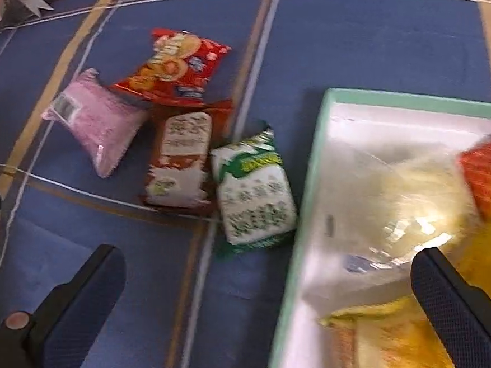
Please say whether the red snack packet near (182,64) appears left or right of the green pack near (257,208) in the photo.
(1) right
(2) left
Answer:
2
Seen from the wrist camera, is moving the pink packet near (105,122) toward the red snack packet near (182,64) a move to the right or to the left?
(1) right
(2) left
Answer:
1
Is the measured width of the green pack near (257,208) below 3 cm?
(1) No
(2) Yes
Answer:
1
In the image, to move the pink packet near (105,122) to the green pack near (257,208), is the direction down or up?
(1) down
(2) up
Answer:
1
in the picture, is the green pack near (257,208) down or up relative to the red snack packet near (182,64)?
(1) up
(2) down
Answer:
2
